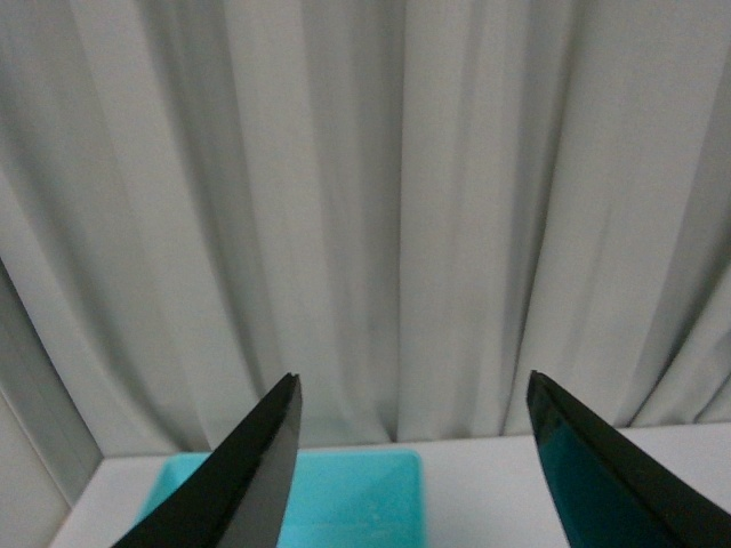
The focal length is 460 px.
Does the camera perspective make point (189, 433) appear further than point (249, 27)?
Yes

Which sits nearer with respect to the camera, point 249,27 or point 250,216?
point 249,27

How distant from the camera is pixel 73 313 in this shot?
422 mm

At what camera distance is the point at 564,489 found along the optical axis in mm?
85

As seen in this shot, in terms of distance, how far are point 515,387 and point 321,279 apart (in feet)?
0.86

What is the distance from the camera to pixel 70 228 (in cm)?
39.9

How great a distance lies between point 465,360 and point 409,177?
8.54 inches

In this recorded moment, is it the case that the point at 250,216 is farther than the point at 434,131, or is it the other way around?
the point at 250,216

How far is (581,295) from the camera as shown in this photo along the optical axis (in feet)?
1.39

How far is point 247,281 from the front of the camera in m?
0.43

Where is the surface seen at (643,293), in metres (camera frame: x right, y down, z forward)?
(0.262, 0.012, 0.426)

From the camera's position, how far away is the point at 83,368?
1.551ft

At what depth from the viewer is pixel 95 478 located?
1.762 ft

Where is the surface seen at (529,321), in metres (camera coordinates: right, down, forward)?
(0.164, 0.041, 0.455)

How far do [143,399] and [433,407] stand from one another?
1.083 ft

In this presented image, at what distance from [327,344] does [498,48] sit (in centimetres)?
29.4

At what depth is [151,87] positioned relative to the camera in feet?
1.08

